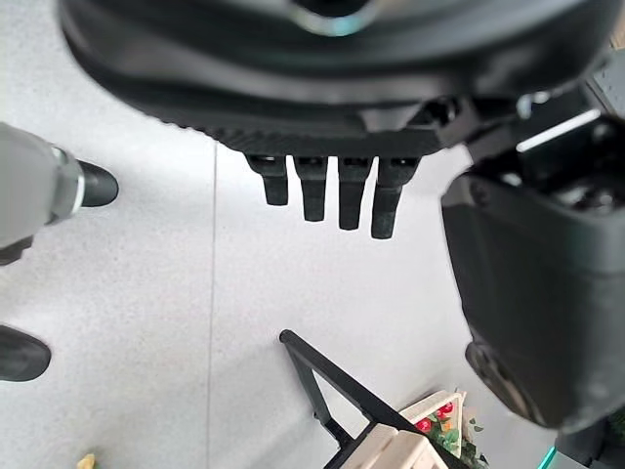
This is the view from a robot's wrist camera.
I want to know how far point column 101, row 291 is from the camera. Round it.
0.49 meters
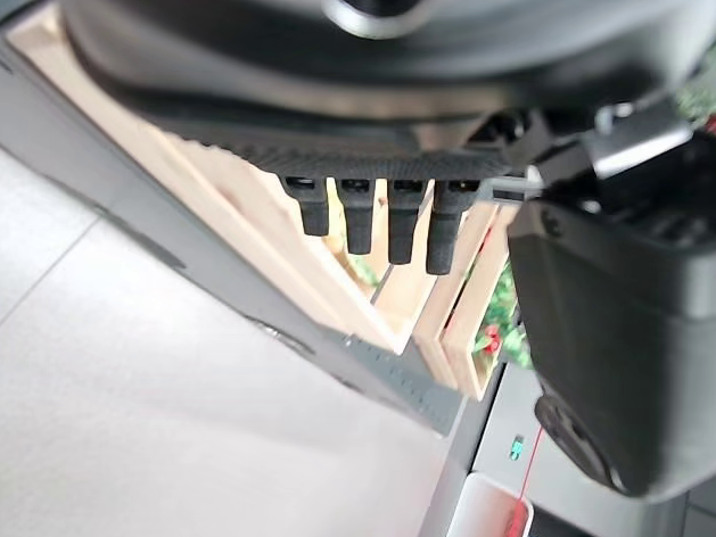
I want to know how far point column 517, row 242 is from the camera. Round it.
0.08 meters
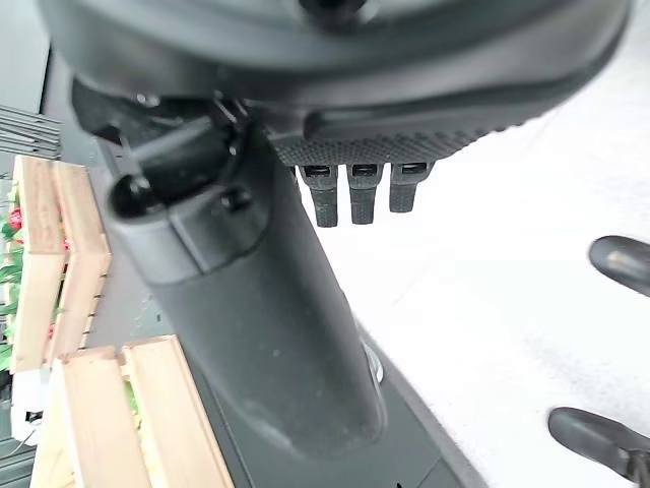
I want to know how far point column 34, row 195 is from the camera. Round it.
0.80 meters
